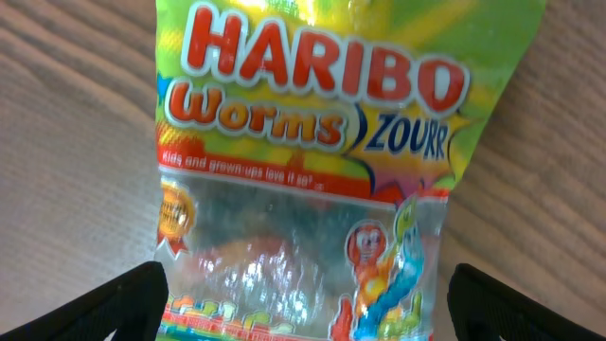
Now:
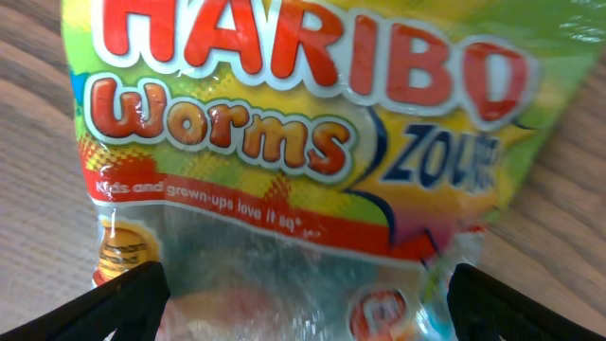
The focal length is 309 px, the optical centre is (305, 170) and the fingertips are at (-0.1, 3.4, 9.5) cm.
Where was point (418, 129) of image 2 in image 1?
[387, 116]
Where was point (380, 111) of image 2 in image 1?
[362, 105]
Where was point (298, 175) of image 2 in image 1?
[310, 148]
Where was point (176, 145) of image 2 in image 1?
[223, 131]
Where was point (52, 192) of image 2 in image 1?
[127, 168]
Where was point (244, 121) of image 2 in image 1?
[273, 115]
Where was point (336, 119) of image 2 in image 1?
[334, 111]
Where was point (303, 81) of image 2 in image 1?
[313, 88]
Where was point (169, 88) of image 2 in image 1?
[224, 92]
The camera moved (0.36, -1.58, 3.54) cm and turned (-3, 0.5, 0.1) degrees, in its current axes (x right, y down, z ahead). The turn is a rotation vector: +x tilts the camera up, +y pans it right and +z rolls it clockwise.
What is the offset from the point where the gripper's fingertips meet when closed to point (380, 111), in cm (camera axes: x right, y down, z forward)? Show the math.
In image 1: (362, 105)
Lens distortion: small
With the camera's turn undone = (362, 105) rotated by (3, -0.5, -0.1) degrees = (360, 88)
Parallax in y = 88 − 111 = -23 px
Pixels from centre = 88 − 170 = -82 px
Depth = (focal length × move down − pixels from centre × move ahead) ÷ parallax = (309 × (-1.58) − (-82) × 3.54) ÷ (-23) = (-488.22 − (-290.28)) ÷ (-23) = -197.94 ÷ (-23) = 8.6 cm
Right of the camera = (x − centre x) × depth ÷ focal length = (380 − 305) × 8.6 ÷ 309 = 2.1 cm
Down from the camera = (y − centre y) × depth ÷ focal length = (111 − 170) × 8.6 ÷ 309 = -1.6 cm
Offset = (right, down, depth) − fingertips = (2.1, -1.6, 8.6) − (-0.1, 3.4, 9.5) = (2.2, -5.0, -0.9) cm
Between the fingers? no
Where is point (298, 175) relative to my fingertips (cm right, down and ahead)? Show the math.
In image 1: (310, 148)
Lens distortion: small
With the camera's turn undone = (310, 148) rotated by (3, -0.5, -0.1) degrees = (307, 132)
Parallax in y = 132 − 175 = -43 px
Pixels from centre = 132 − 170 = -38 px
Depth = (focal length × move down − pixels from centre × move ahead) ÷ parallax = (309 × (-1.58) − (-38) × 3.54) ÷ (-43) = (-488.22 − (-134.52)) ÷ (-43) = -353.7 ÷ (-43) = 8.2 cm
Right of the camera = (x − centre x) × depth ÷ focal length = (298 − 305) × 8.2 ÷ 309 = -0.2 cm
Down from the camera = (y − centre y) × depth ÷ focal length = (175 − 170) × 8.2 ÷ 309 = 0.1 cm
Offset = (right, down, depth) − fingertips = (-0.2, 0.1, 8.2) − (-0.1, 3.4, 9.5) = (-0.1, -3.3, -1.3) cm
Between the fingers? no
